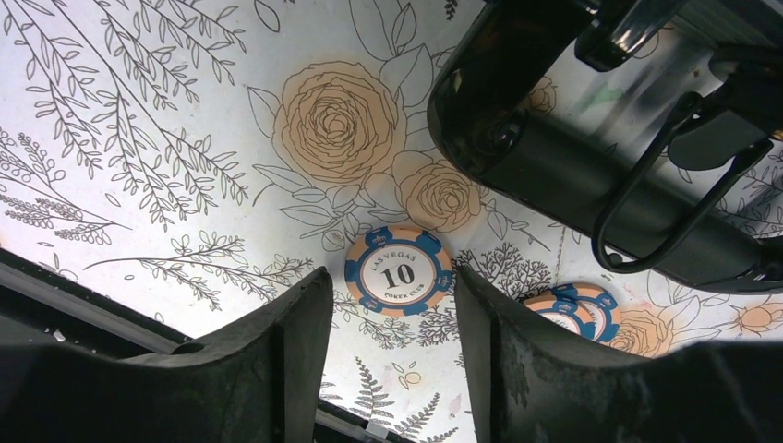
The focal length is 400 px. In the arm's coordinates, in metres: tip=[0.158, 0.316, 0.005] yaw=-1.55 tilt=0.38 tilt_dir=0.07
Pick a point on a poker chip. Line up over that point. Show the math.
Poker chip: pixel (398, 263)
Where the gripper would land: (393, 274)
Error right in the picture ~ 0.002 m
Error up in the picture ~ 0.006 m
Picture right, in the arm's axes = (cos(yaw), sin(yaw)) = (cos(-1.55), sin(-1.55)) = (0.021, -1.000)
Picture up, in the arm's axes = (-sin(yaw), cos(yaw)) = (1.000, 0.021)
Move = error right * picture right + error up * picture up = 0.002 * (0.021, -1.000) + 0.006 * (1.000, 0.021) = (0.006, -0.002) m
Goal = tip + move = (0.158, 0.316) + (0.006, -0.002) = (0.164, 0.314) m
Distance to move = sqrt(0.006**2 + (-0.002)**2) = 0.006 m
Lined up already (within 0.02 m)? 0.006 < 0.02, so yes
